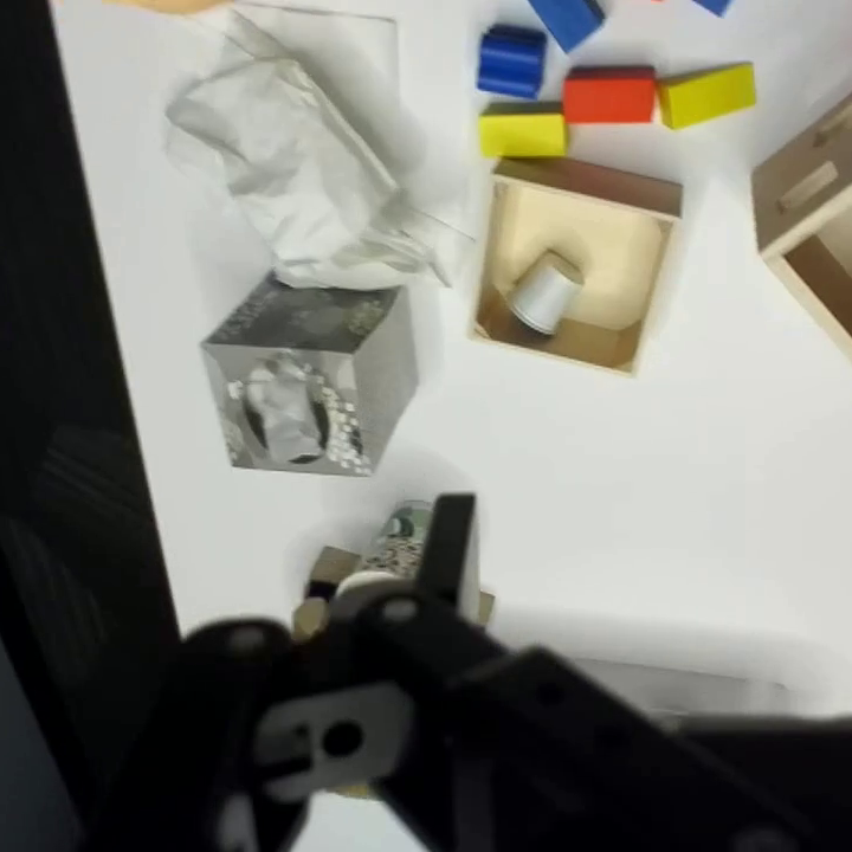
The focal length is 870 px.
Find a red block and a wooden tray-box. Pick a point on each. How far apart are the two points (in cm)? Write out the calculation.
Red block: pixel (608, 92), depth ≈ 56.9 cm
Wooden tray-box: pixel (587, 211), depth ≈ 64.3 cm
Offset in the image plane ≈ 6.0 cm
Depth offset = 64.3 − 56.9 = 7.4 cm
Distance = √(offset in the image plane² + depth offset²) = √(6.0² + 7.4²) = 9.5 cm
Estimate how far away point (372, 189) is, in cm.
59.8
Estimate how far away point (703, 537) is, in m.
0.806
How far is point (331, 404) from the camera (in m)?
0.619
